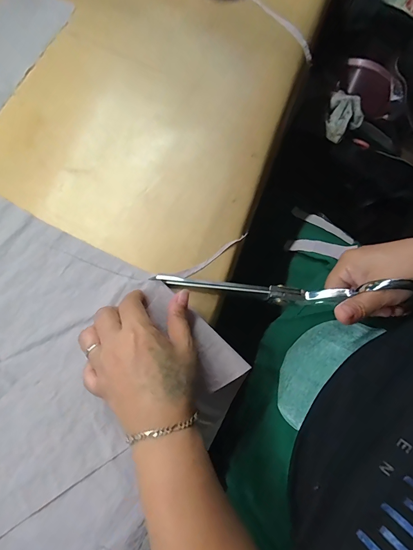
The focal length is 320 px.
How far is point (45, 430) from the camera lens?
28.1 centimetres

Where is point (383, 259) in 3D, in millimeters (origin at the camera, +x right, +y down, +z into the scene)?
(148, -13, 264)

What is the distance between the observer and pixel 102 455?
0.274 meters

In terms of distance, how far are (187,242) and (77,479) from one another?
232 millimetres

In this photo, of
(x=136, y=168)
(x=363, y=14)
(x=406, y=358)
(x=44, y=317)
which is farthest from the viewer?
(x=363, y=14)

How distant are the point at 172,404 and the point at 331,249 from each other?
29.6 centimetres

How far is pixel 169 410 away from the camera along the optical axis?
22.3 centimetres

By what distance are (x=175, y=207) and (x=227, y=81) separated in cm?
16.3

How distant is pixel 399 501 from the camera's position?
0.156 metres

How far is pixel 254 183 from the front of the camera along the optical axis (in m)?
0.339

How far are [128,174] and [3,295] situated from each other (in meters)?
0.172

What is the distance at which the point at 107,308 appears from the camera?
0.884 ft

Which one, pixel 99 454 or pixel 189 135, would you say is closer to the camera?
pixel 99 454

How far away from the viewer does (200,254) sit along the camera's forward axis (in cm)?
31.9

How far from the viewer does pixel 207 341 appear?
29.2 cm

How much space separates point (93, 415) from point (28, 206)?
218 mm

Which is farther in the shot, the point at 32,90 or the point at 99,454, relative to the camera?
the point at 32,90

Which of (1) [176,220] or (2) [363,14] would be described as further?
(2) [363,14]

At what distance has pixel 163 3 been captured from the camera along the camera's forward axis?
387 mm

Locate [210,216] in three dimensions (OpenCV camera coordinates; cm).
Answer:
(0.4, -5.9, 32.3)

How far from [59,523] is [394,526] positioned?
0.834ft

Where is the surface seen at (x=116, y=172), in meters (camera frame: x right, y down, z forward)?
(-0.096, -0.109, 0.338)

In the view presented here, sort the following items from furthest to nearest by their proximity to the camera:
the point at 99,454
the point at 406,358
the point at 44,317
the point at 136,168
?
the point at 136,168
the point at 44,317
the point at 99,454
the point at 406,358
